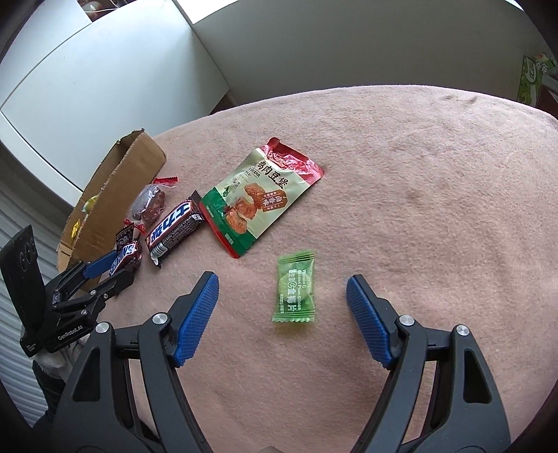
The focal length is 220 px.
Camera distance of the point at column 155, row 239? About 0.179 m.
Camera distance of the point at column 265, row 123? About 0.236 m.
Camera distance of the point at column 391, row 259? About 0.117 m.
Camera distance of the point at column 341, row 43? About 0.458 m.
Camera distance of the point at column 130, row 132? About 0.409 m.
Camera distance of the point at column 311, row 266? About 0.133 m.
